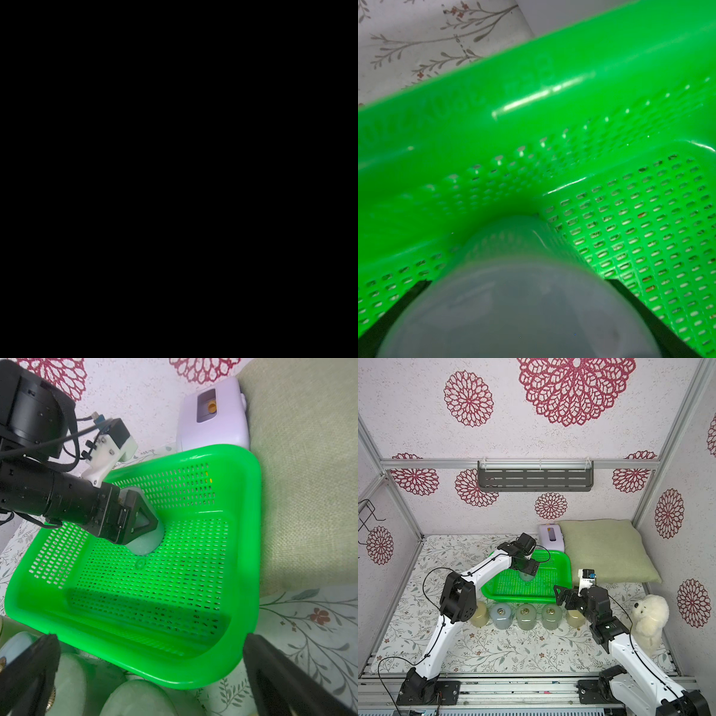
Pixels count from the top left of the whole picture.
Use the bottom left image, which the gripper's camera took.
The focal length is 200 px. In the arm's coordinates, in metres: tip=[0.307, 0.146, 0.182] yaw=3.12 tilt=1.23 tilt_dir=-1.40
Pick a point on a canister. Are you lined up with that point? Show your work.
Canister: pixel (143, 545)
Going straight down, the gripper lands at: (201, 672)
Offset right in the image ≈ -0.093 m
Offset up in the image ≈ 0.187 m
Image right, in the arm's axes = (cos(yaw), sin(yaw)) = (cos(3.12), sin(3.12)) = (-1.000, 0.022)
Image up, in the arm's axes = (-sin(yaw), cos(yaw)) = (-0.022, -1.000)
Move = offset right * image right + offset up * image up = -0.093 * (-1.000, 0.022) + 0.187 * (-0.022, -1.000) = (0.089, -0.189) m
New position = tip + move = (0.307, 0.146) + (0.089, -0.189) = (0.396, -0.043) m
Distance to move = sqrt(0.089^2 + (-0.189)^2) = 0.209 m
Lined up (within 0.02 m)? 0.209 >= 0.02, so no
